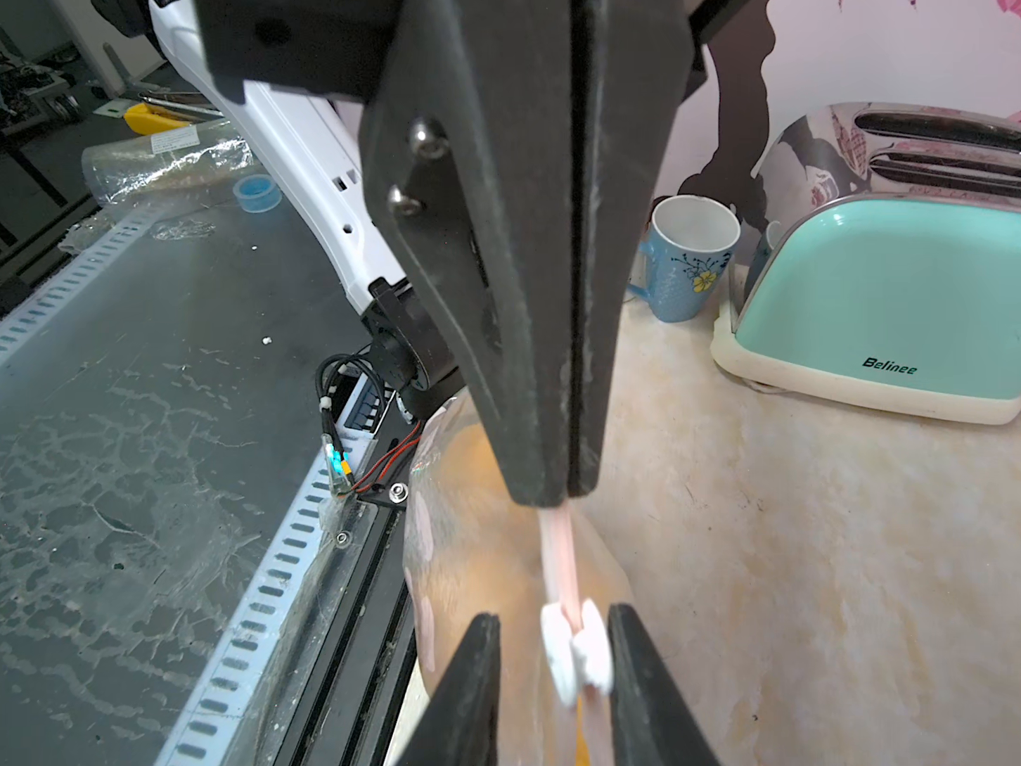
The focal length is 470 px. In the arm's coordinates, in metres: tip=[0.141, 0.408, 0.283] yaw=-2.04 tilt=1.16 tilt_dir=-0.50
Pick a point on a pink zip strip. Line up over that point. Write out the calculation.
Pink zip strip: at (560, 553)
Spot straight below the gripper: (556, 637)
Error right in the picture ≈ -0.001 m
Error up in the picture ≈ 0.010 m
Picture right, in the arm's axes = (cos(yaw), sin(yaw)) = (cos(-2.04), sin(-2.04)) = (-0.452, -0.892)
Picture up, in the arm's axes = (-sin(yaw), cos(yaw)) = (0.892, -0.452)
Move = error right · picture right + error up · picture up = -0.001 · (-0.452, -0.892) + 0.010 · (0.892, -0.452) = (0.009, -0.004) m
New position = tip + move = (0.141, 0.408) + (0.009, -0.004) = (0.150, 0.404) m
Length of the move = √(0.009² + (-0.004)²) = 0.010 m
Already lined up (within 0.02 m)? 0.010 < 0.02, so yes
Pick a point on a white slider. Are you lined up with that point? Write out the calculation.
White slider: at (574, 651)
Spot straight below the gripper: (556, 637)
Error right in the picture ≈ 0.002 m
Error up in the picture ≈ -0.004 m
Picture right, in the arm's axes = (cos(yaw), sin(yaw)) = (cos(-2.04), sin(-2.04)) = (-0.452, -0.892)
Picture up, in the arm's axes = (-sin(yaw), cos(yaw)) = (0.892, -0.452)
Move = error right · picture right + error up · picture up = 0.002 · (-0.452, -0.892) + (-0.004) · (0.892, -0.452) = (-0.004, 0.000) m
New position = tip + move = (0.141, 0.408) + (-0.004, 0.000) = (0.137, 0.408) m
Length of the move = √((-0.004)² + 0.000²) = 0.004 m
Lined up (within 0.02 m)? 0.004 < 0.02, so yes
